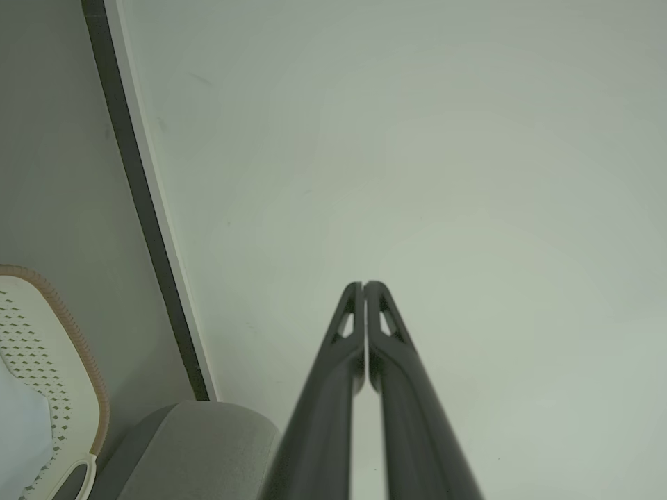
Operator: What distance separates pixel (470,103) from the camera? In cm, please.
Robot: around 60.5 cm
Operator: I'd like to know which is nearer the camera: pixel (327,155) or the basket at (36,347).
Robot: the basket at (36,347)
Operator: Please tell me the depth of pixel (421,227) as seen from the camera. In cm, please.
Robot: around 71.7 cm
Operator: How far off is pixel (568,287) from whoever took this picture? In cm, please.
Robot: around 73.5 cm
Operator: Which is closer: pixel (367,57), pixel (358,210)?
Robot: pixel (367,57)
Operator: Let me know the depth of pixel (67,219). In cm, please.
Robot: around 58.9 cm
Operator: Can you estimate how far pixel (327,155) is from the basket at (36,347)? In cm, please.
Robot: around 53.6 cm
